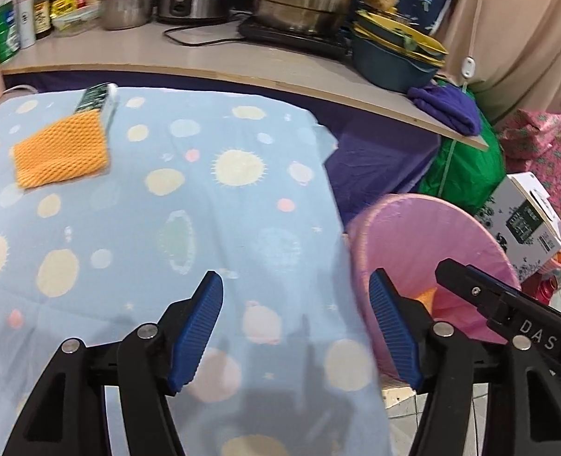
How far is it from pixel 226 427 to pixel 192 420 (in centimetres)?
2.6

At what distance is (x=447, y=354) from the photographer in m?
0.06

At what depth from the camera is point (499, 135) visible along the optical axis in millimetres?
795

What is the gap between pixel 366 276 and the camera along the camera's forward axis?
10.05 inches

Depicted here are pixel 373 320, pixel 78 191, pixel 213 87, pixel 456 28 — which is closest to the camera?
pixel 373 320

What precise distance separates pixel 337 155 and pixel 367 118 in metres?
0.12

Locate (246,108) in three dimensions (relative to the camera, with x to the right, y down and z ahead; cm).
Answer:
(-5.8, -19.6, 44.0)

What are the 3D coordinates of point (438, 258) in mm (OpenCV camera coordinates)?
(235, 51, 381)

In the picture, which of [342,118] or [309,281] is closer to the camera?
[309,281]

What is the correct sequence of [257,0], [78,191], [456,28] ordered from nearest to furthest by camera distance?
1. [78,191]
2. [257,0]
3. [456,28]

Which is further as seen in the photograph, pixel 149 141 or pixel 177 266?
pixel 149 141

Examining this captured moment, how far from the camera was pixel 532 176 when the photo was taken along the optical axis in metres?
0.61

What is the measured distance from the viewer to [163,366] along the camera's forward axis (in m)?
0.07

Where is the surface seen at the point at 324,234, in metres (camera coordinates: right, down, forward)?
(0.049, 0.007, 0.318)

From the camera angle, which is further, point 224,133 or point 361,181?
point 361,181

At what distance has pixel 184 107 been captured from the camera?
0.41 metres

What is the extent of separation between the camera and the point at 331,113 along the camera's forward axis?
59.8 centimetres

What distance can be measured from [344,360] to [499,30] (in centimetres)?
105.6

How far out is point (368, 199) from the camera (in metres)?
0.79

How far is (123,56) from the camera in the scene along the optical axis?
459 millimetres

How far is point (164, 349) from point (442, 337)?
8.0 centimetres

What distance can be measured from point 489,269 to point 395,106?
14.39 inches

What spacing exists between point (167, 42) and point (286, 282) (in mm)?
613
